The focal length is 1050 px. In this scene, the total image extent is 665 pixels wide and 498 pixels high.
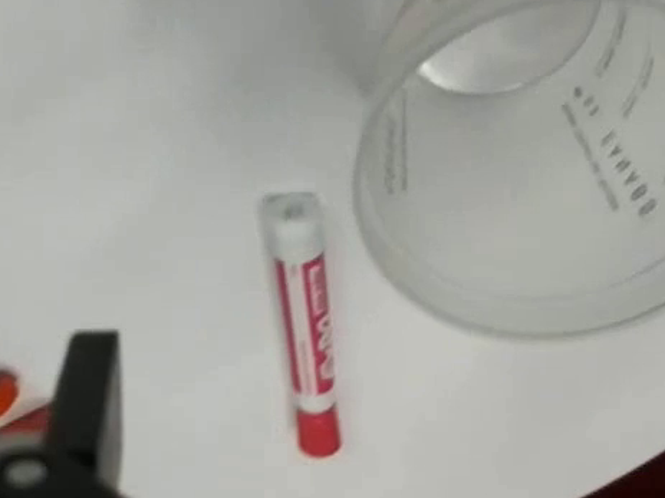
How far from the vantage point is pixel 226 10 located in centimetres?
33.6

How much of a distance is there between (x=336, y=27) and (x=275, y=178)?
0.198 feet

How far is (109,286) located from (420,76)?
5.61 inches

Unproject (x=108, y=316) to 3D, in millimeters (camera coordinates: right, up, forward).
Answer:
(-89, -27, 409)

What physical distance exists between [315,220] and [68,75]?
98mm

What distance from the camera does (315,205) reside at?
0.371 metres

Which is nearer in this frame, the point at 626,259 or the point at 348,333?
the point at 626,259

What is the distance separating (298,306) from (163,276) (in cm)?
5.4

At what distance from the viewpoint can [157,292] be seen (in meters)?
0.402

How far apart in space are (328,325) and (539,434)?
11.4cm

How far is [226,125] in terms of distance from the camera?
360mm

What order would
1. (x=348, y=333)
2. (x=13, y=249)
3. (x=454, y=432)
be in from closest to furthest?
(x=13, y=249), (x=348, y=333), (x=454, y=432)

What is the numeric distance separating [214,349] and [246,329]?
17 mm

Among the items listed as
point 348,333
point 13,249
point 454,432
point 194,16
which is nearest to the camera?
point 194,16

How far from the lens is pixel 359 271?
400 millimetres

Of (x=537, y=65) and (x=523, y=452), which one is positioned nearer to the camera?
(x=537, y=65)

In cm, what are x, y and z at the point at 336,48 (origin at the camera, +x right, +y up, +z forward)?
(0.1, 6.5, 34.5)

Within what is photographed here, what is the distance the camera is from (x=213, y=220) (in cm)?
38.3

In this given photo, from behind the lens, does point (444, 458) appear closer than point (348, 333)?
No

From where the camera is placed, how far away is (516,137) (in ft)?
1.147

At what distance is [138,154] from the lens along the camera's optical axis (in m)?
0.366

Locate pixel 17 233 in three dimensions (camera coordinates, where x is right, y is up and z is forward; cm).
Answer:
(-11.8, 0.6, 38.5)

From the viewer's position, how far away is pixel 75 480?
0.113 m
